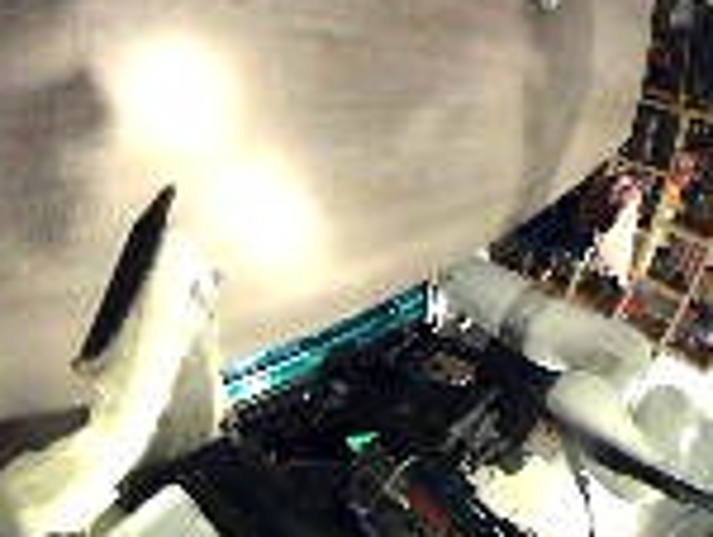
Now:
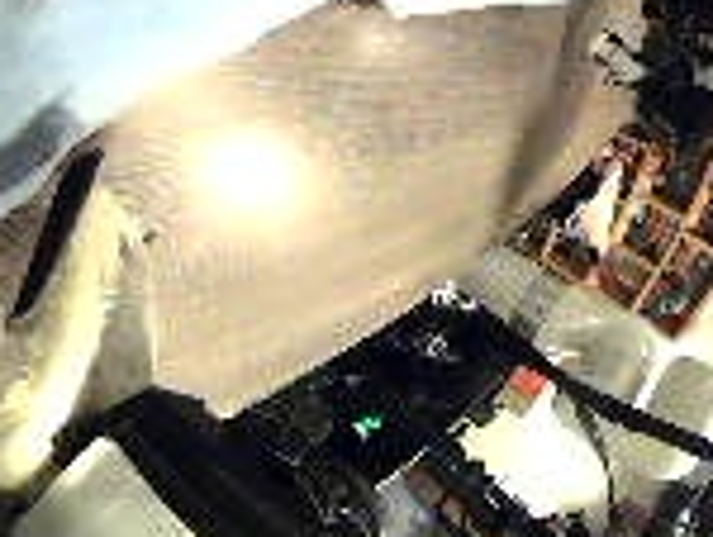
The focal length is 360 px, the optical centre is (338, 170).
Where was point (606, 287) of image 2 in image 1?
[633, 320]
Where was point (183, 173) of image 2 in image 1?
[156, 147]
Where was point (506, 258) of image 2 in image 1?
[493, 275]
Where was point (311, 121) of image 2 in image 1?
[251, 116]
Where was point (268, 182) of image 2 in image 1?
[220, 161]
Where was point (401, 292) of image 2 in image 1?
[363, 284]
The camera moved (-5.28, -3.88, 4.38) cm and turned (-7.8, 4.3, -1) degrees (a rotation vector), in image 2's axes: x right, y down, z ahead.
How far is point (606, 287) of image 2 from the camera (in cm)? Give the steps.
Same point in image 1: (633, 320)
Lens distortion: too large to triangulate
Depth ≈ 211.5 cm
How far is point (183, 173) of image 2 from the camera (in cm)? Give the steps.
Same point in image 1: (156, 147)
Lens distortion: too large to triangulate
Depth ≈ 12.3 cm
